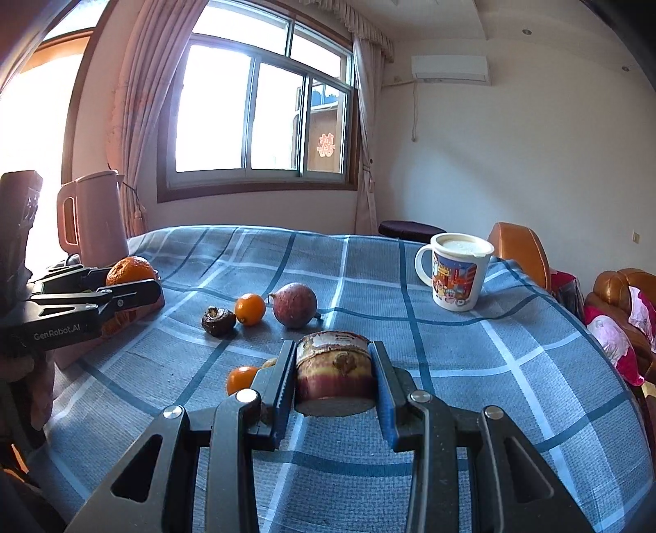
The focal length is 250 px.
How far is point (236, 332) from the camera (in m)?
0.265
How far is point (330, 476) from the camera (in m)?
0.124
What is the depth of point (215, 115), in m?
1.165
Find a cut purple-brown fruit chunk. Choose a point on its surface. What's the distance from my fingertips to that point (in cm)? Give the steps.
Where the fingertips would meet: at (332, 351), depth ≈ 12.9 cm
Cut purple-brown fruit chunk: at (334, 381), depth ≈ 8.7 cm
Ahead = object depth - fingertip depth = 8.7 - 12.9 = -4.2 cm
Right of the fingertips ≈ 0.0 cm
Down from the fingertips ≈ 0.0 cm
Distance = sqrt(ahead^2 + right^2 + down^2) = sqrt((-4.2)^2 + 0.0^2 + 0.0^2) = 4.2 cm
